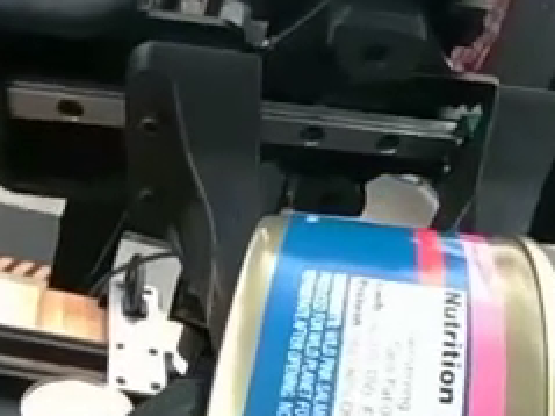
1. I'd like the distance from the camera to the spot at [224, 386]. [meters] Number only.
0.09
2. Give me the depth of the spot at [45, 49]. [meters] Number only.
0.18
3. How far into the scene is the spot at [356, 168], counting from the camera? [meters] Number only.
0.19
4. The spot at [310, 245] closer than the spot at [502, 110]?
Yes.
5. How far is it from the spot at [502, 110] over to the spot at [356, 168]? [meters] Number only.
0.04
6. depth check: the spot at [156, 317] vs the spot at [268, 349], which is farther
spot at [156, 317]
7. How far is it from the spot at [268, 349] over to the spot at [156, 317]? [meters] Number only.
0.66
